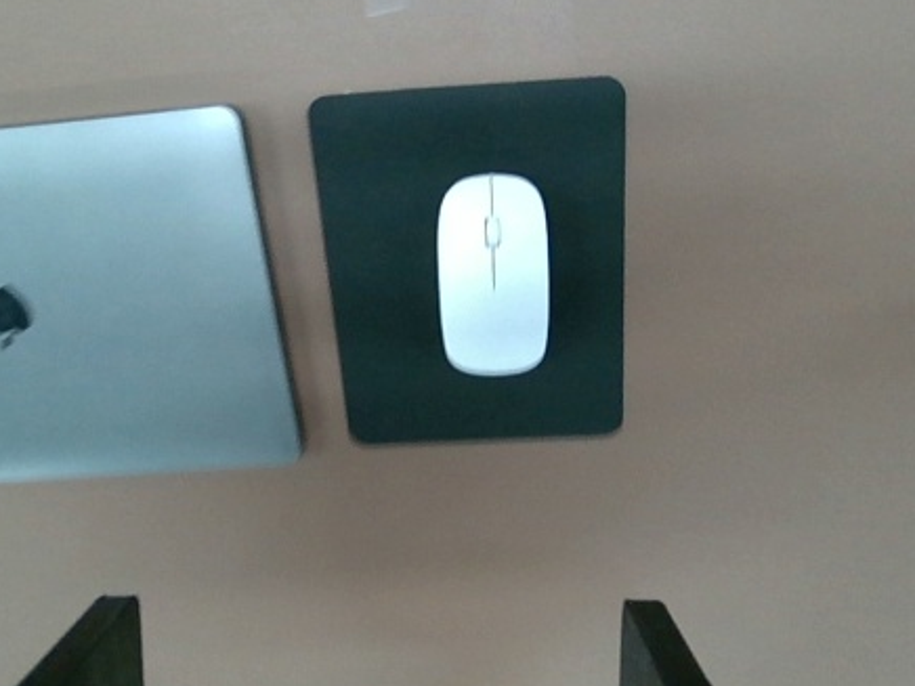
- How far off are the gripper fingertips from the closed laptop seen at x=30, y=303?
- That's about 37.1 cm.
